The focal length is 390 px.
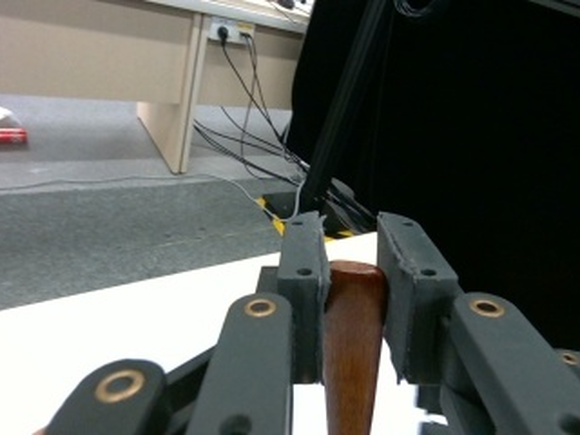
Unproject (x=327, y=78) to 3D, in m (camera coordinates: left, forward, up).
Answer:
(-0.144, 1.490, 0.529)

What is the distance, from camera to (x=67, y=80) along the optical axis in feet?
4.469

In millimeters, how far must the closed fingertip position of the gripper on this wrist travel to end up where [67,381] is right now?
294

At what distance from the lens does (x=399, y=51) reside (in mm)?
1304

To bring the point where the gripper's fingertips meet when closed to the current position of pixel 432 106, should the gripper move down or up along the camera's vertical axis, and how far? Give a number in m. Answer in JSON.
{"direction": "up", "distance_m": 0.372}

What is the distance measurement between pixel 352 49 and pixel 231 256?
853 millimetres

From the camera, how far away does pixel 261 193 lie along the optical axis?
187.4 centimetres

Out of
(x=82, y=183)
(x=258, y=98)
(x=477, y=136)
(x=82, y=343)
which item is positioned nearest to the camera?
(x=82, y=343)

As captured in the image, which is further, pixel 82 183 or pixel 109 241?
pixel 82 183

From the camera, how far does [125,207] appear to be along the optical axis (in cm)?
152.7

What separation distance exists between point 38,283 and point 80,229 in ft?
0.852

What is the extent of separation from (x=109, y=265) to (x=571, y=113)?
1394 mm

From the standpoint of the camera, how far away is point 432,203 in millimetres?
1332

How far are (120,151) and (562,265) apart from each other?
1771 millimetres

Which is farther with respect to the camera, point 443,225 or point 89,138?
point 89,138

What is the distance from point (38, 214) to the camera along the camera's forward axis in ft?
4.525

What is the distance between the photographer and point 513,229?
111.6 centimetres

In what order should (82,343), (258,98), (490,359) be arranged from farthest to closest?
1. (258,98)
2. (82,343)
3. (490,359)

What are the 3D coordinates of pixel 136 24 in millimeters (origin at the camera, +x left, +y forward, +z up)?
(507, 1336, 643)

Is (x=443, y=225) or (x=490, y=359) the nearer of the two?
(x=490, y=359)

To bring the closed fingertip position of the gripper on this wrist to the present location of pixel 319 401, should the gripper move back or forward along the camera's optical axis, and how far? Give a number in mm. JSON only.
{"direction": "forward", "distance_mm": 233}

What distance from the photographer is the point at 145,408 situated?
2.11 inches

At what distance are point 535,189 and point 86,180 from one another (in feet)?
5.196

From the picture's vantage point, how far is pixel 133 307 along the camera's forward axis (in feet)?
1.305

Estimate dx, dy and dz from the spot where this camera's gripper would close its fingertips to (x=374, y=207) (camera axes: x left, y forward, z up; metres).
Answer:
(-0.322, 1.440, 0.047)

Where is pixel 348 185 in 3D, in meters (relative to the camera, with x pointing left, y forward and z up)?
(-0.252, 1.654, 0.134)
